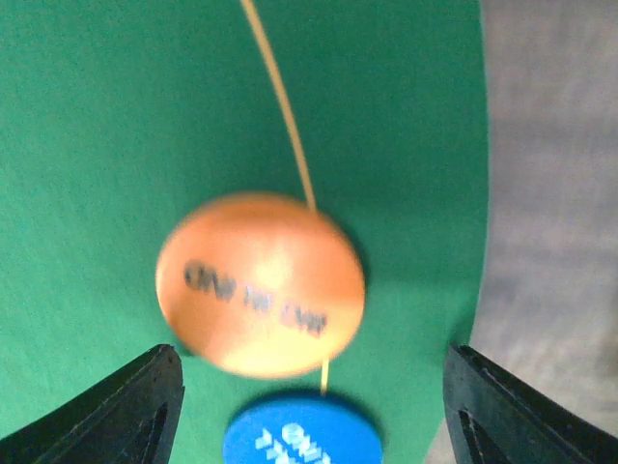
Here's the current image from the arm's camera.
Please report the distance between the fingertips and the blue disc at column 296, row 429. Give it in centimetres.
3 centimeters
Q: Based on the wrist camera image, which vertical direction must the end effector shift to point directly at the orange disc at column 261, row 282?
Up
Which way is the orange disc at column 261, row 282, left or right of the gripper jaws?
Left
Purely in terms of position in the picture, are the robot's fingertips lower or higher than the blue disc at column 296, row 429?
Higher
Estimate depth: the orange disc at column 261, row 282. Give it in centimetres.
8 centimeters
